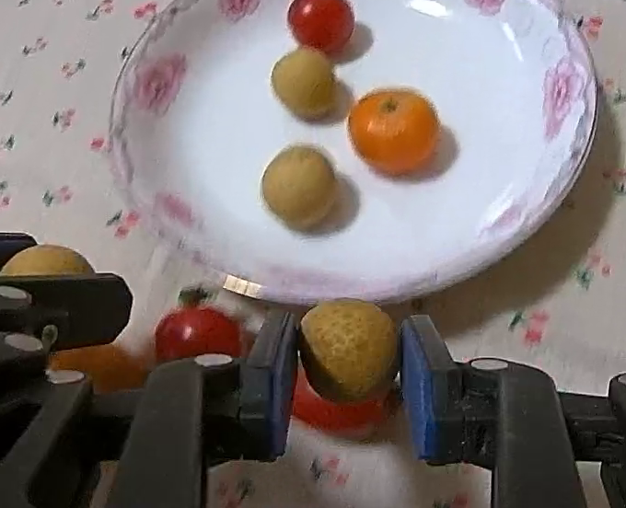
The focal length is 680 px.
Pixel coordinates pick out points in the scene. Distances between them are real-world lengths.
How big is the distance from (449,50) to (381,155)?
0.072 meters

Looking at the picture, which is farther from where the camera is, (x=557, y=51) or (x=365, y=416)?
(x=557, y=51)

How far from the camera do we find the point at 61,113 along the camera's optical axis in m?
0.308

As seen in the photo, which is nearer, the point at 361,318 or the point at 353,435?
the point at 361,318

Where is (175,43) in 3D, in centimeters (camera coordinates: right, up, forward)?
(-6.1, 9.0, 28.5)

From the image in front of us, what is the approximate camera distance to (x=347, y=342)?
13.9 cm

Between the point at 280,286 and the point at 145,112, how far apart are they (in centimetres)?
10.2

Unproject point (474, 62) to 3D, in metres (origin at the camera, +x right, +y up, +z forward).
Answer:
(0.069, 0.081, 0.278)

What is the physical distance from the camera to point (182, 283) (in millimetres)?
256

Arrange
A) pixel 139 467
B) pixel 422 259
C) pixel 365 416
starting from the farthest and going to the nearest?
pixel 422 259, pixel 365 416, pixel 139 467

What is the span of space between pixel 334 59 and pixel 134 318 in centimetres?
14.0

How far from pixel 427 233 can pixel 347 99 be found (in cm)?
7.4

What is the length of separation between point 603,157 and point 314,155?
116 mm

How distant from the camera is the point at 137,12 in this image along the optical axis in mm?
341

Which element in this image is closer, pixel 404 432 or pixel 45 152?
pixel 404 432

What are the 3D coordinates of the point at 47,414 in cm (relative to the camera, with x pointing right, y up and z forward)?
(-3.4, -2.1, 8.2)

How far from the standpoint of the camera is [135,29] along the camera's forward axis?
0.333m

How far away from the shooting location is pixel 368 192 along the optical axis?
0.842ft

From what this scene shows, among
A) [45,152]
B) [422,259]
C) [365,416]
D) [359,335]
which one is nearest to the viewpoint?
[359,335]

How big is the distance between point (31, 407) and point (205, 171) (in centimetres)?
19.1

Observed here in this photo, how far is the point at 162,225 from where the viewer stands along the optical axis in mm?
232

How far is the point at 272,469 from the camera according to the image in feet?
0.721

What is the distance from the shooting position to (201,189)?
0.263 metres
